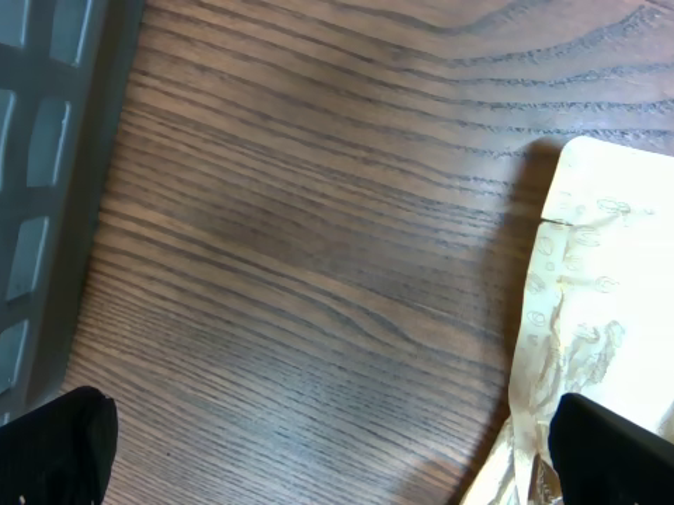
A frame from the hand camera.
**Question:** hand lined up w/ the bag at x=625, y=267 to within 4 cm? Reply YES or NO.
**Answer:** NO

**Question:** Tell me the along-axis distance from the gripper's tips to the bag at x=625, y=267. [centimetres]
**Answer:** 4.0 cm more.

